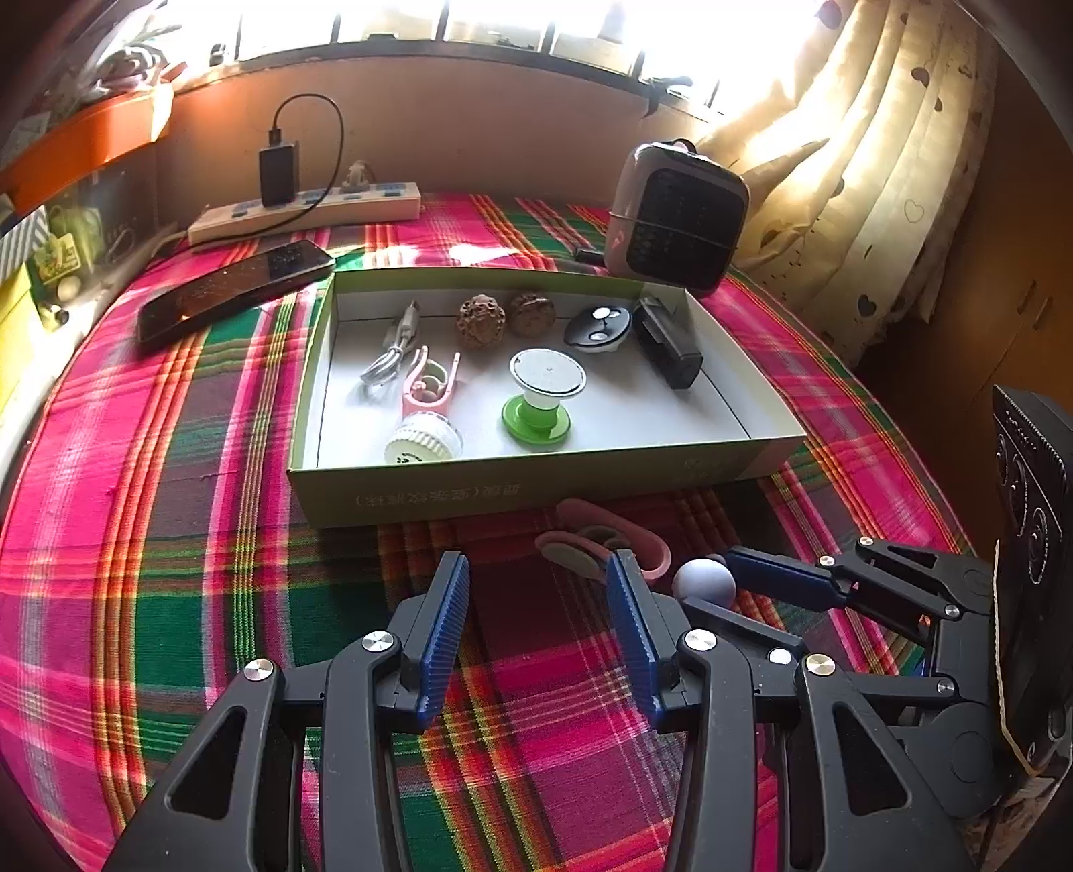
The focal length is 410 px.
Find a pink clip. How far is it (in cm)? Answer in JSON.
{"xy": [430, 386], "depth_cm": 18.5}
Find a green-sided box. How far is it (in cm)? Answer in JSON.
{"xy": [728, 428], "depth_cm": 23.1}
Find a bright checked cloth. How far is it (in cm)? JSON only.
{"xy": [199, 585], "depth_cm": 11.2}
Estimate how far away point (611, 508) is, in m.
0.176
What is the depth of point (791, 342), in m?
0.362
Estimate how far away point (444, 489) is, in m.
0.137
